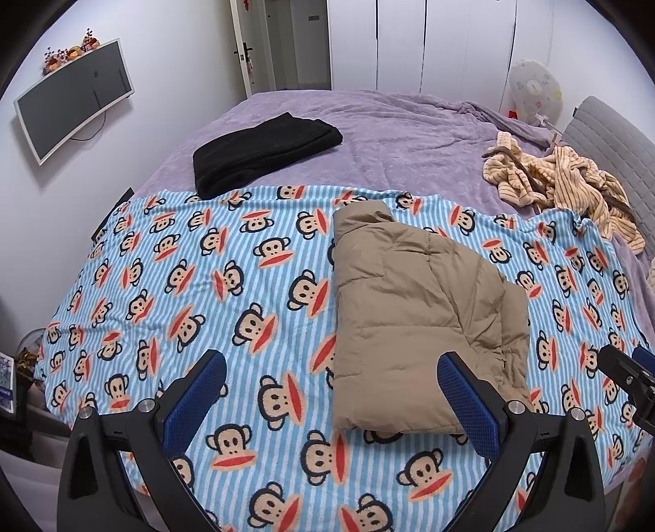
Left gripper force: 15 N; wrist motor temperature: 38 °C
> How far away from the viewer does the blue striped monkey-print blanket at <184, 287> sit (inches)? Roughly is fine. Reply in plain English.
I'd say 18 in.
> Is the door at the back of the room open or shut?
It is open.
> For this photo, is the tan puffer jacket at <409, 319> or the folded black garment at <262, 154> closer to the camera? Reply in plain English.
Pretty sure it's the tan puffer jacket.
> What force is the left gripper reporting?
15 N
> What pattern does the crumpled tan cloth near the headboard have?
It has a striped pattern.
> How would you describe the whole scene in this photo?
A bedroom with white walls and white wardrobe doors is seen from over a large bed. The bed has a purple cover and a blue cartoon-print blanket, with several pieces of cloth or clothing lying on top. Two black grippers with blue pads reach in from the bottom of the view.
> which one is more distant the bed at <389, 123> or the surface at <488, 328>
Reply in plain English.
I think the bed at <389, 123>.
